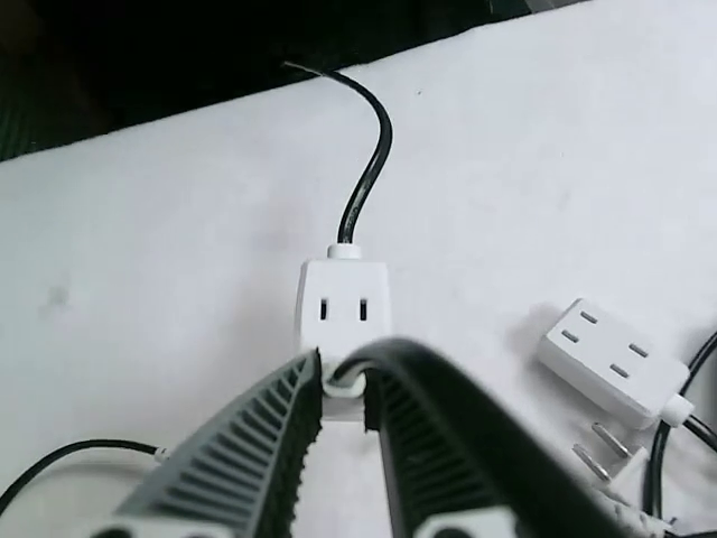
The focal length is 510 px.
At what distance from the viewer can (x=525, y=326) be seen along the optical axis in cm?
22.5

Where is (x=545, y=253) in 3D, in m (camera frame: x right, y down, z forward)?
(0.092, -0.004, 0.238)

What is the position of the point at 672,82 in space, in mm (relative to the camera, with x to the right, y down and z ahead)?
(171, -94, 267)

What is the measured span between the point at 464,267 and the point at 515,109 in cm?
9.6

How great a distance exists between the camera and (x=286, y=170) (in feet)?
0.923

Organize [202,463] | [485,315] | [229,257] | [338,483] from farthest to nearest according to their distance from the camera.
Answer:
[229,257]
[485,315]
[338,483]
[202,463]

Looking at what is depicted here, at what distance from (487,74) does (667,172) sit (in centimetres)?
10.4

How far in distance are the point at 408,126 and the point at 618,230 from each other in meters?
0.117

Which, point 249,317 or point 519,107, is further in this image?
point 519,107

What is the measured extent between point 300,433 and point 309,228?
16.8cm

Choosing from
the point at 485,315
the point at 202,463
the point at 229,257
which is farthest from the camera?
the point at 229,257

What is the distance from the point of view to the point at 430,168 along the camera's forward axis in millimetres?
264

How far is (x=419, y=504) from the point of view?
0.085 meters

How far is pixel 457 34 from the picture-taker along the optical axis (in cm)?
31.7

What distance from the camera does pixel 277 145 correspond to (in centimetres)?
29.0

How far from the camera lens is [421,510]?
84 mm

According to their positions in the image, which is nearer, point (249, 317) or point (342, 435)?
point (342, 435)

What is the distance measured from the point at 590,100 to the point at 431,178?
0.095 metres

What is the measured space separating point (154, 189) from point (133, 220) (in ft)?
0.068

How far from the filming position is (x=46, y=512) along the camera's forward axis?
0.694 feet

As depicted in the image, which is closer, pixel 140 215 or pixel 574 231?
pixel 574 231

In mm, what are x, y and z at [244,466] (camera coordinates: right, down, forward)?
(-18, 35, 89)

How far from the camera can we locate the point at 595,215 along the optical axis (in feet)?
0.796
